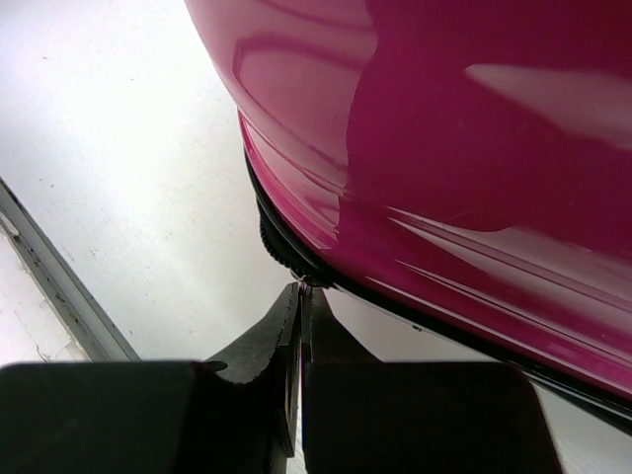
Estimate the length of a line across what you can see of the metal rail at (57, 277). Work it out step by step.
Real span ≈ 2.3 cm
Edge pixels: (42, 289), (69, 268)
Span in pixels = √((69 - 42)² + (289 - 268)²) = 34 px
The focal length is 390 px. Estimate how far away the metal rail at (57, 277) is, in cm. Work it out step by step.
Depth = focal length · real span / span in pixels = 390 · 2.3 / 34 = 26.4 cm
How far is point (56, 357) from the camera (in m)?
0.253
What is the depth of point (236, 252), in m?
0.249
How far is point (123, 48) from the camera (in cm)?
30.7
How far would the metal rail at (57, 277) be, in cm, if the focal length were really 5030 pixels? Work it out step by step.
Depth = focal length · real span / span in pixels = 5030 · 2.3 / 34 = 340.3 cm
